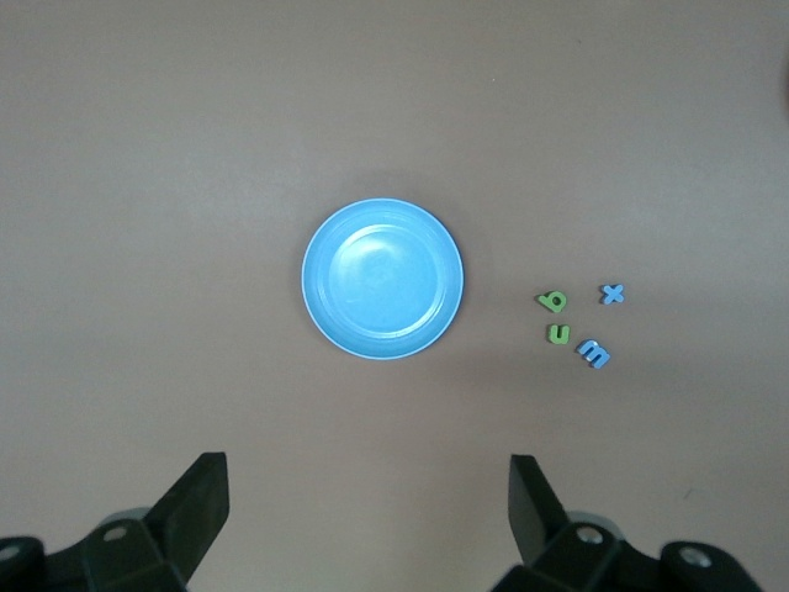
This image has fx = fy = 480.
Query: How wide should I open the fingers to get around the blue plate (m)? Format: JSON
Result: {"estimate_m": 0.200}
